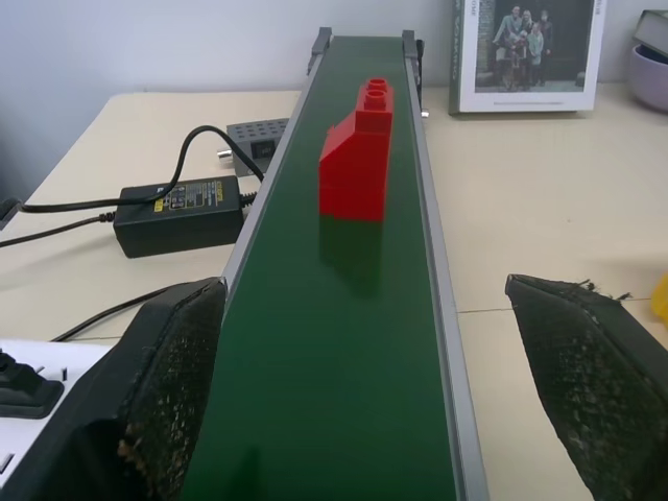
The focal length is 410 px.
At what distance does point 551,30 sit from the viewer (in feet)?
1.49

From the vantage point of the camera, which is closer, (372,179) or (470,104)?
(372,179)

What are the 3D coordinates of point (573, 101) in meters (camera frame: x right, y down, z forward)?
(0.279, -0.173, 0.470)

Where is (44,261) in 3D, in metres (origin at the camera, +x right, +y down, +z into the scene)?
(-0.210, 0.008, 0.297)

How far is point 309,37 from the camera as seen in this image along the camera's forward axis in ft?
1.69

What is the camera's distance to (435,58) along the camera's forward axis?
1.777 feet

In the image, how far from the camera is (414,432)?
0.418 feet

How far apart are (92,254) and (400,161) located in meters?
0.23

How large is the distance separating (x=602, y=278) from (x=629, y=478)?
258 mm

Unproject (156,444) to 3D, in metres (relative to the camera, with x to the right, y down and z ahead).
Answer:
(-0.027, 0.029, 0.062)

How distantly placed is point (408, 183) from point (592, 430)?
7.19 inches

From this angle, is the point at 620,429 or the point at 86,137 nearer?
the point at 620,429

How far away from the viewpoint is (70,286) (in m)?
0.28

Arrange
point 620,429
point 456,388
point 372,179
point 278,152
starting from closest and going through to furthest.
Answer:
point 620,429 → point 456,388 → point 372,179 → point 278,152

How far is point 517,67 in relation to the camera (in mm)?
461

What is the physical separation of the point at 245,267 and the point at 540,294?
12.7 cm

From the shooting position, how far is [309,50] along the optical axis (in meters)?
0.52

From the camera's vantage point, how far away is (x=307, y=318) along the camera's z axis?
0.16 meters

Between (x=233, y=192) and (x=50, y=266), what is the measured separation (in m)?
0.14

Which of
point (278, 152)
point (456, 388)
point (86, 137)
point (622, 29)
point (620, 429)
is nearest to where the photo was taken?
point (620, 429)

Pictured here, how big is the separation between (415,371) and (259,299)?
68mm

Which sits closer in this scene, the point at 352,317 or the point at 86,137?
the point at 352,317

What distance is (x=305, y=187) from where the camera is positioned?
235mm
